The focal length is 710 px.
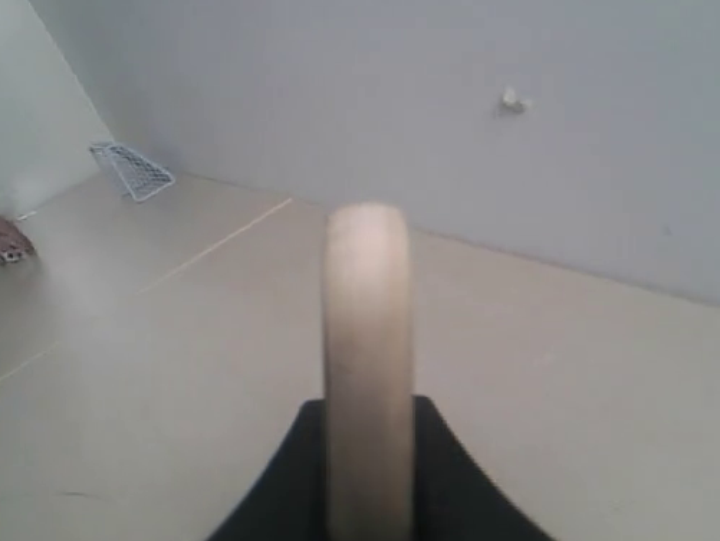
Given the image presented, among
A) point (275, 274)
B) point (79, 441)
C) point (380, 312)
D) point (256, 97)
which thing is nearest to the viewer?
point (380, 312)

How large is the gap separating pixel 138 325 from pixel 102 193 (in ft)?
3.472

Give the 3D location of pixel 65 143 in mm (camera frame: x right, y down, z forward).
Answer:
(-893, -386, 2147)

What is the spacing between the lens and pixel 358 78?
59.1 cm

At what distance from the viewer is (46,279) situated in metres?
1.174

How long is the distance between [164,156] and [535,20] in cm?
129.2

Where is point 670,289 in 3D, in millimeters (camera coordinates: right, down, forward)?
(179, 11, 414)

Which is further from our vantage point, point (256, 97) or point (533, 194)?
point (256, 97)

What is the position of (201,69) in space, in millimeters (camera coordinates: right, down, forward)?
(-213, -271, 951)

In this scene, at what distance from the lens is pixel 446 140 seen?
526 mm

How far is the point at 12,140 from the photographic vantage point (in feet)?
6.813

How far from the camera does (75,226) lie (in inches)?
58.78

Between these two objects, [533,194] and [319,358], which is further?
[319,358]

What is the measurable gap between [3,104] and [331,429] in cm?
228.1

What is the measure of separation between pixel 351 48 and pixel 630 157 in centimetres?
27.1

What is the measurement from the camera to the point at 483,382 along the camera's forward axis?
420 mm

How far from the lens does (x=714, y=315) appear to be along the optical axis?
383 mm

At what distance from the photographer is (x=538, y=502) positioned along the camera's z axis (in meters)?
0.326

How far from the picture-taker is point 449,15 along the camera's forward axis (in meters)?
0.441

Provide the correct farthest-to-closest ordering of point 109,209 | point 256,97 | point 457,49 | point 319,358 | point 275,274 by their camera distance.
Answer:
1. point 109,209
2. point 256,97
3. point 275,274
4. point 319,358
5. point 457,49

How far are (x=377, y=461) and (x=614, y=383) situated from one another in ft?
1.045

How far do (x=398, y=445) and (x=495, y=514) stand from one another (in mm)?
13

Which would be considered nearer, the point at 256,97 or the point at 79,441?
the point at 79,441
